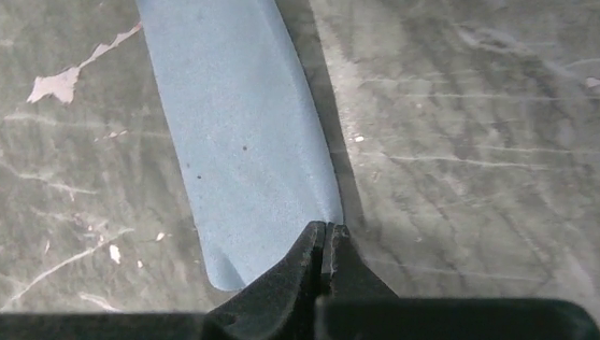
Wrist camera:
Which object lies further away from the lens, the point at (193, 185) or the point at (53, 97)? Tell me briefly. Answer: The point at (53, 97) is more distant.
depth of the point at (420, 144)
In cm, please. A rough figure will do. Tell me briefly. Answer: Approximately 14 centimetres.
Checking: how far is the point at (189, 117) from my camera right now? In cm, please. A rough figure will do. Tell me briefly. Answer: It's about 19 centimetres away.
